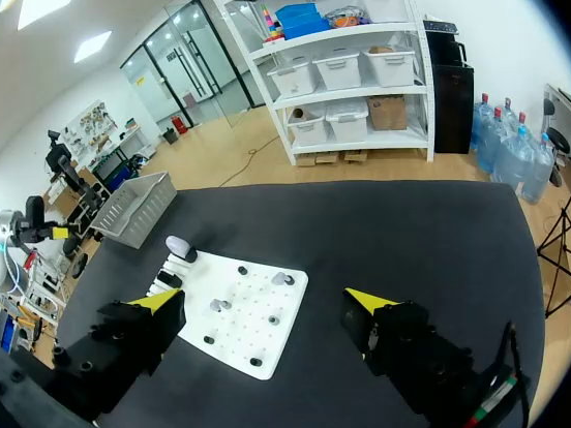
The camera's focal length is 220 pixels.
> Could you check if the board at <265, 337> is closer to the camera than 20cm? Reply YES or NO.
NO
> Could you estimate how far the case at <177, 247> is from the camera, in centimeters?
Depth: 34.6cm.
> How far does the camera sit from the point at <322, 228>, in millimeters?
Roughly 349mm.
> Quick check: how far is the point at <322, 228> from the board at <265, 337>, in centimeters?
About 18.8cm apart.
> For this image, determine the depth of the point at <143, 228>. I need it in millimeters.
That's 501mm.
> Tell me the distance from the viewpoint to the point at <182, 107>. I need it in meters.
It's 3.705m away.
